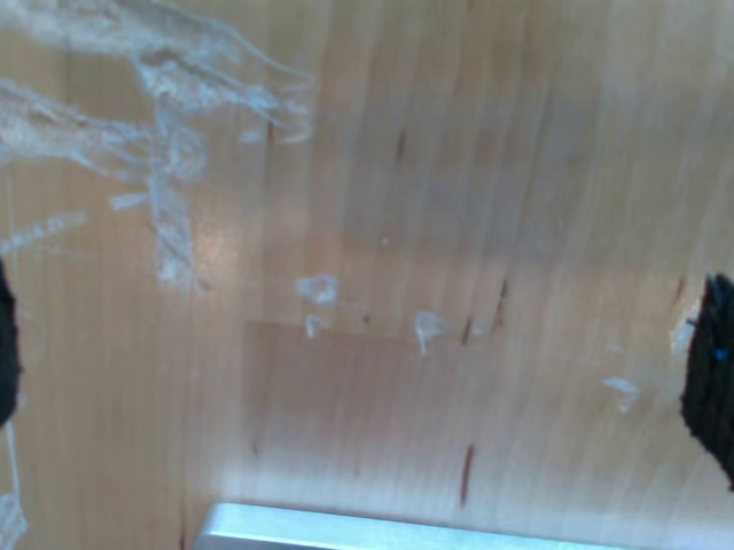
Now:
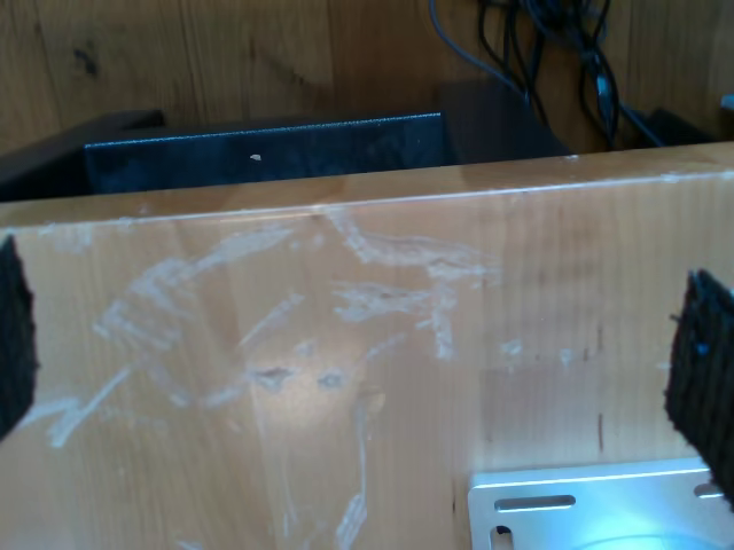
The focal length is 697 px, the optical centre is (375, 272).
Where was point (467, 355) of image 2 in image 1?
[222, 286]
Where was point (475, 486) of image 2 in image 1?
[211, 530]
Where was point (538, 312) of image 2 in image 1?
[383, 224]
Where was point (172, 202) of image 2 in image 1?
out of view
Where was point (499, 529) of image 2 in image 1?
out of view
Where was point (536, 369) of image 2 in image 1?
[362, 340]
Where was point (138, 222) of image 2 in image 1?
out of view
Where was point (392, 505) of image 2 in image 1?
[69, 524]
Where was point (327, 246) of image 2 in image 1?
out of view
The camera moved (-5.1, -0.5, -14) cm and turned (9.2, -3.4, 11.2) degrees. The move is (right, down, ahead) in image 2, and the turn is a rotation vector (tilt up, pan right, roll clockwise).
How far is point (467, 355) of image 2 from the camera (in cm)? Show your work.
Same point in image 1: (222, 286)
Lens distortion: small
Corrected for the turn = (222, 286) rotated by (-9.2, 3.4, -11.2) degrees = (279, 424)
Disparity in x = 279 - 467 = -188 px
Pixels from centre = 279 - 375 = -96 px
Depth = (focal length · move right - pixels from centre · move ahead) / disparity = (697 · (-5.1) - (-96) · (-14)) / (-188) = (-3554.7 - 1344) / (-188) = -4898.7 / (-188) = 26.1 cm
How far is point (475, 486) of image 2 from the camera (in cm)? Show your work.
Same point in image 1: (211, 530)
Lens distortion: small
Corrected for the turn = (211, 530) rotated by (-9.2, 3.4, -11.2) degrees = (311, 688)
Disparity in y = 688 - 486 = 202 px
Pixels from centre = 688 - 272 = 416 px
Depth = (focal length · move down - pixels from centre · move ahead) / disparity = (697 · (-0.5) - 416 · (-14)) / 202 = (-348.5 - (-5824)) / 202 = 5475.5 / 202 = 27.1 cm
